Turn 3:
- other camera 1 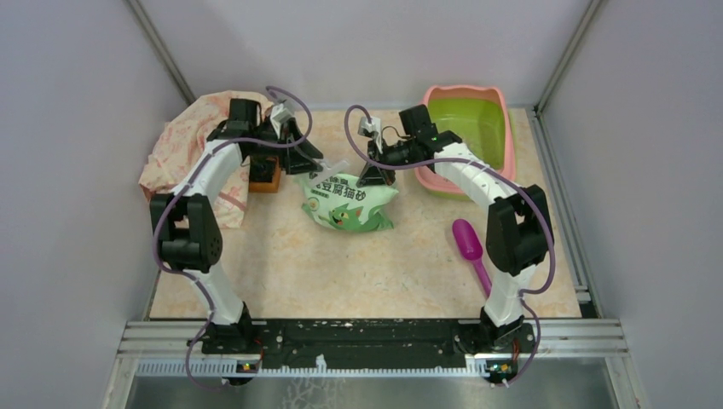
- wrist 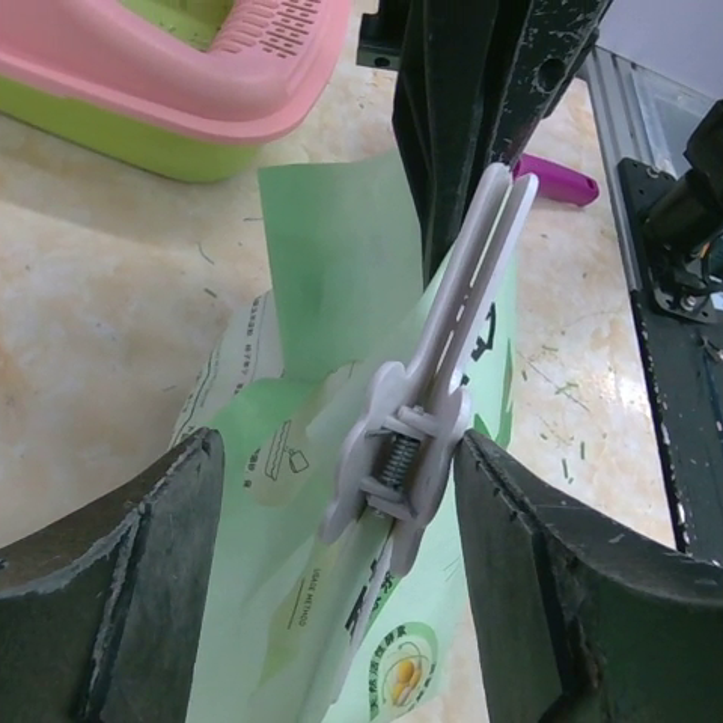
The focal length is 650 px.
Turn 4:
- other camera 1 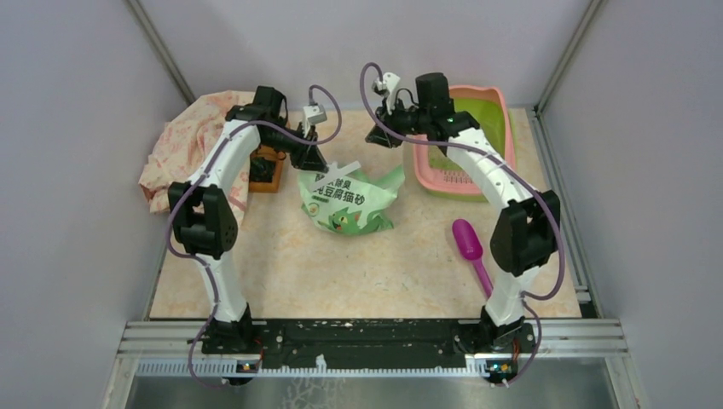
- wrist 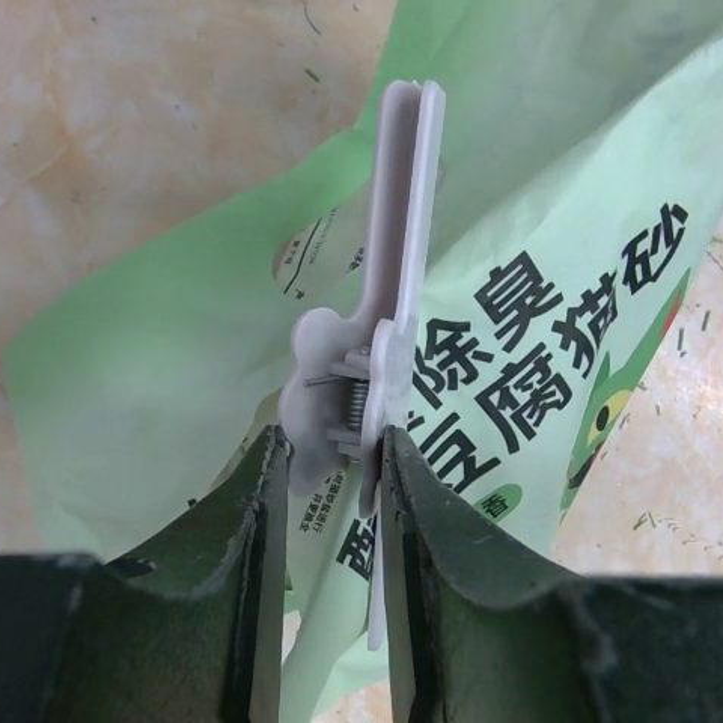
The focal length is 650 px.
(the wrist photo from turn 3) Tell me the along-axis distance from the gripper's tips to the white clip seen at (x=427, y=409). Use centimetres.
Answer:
About 0.8 cm.
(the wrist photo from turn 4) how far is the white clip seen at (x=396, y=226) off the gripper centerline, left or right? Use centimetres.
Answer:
Right by 1.4 cm.
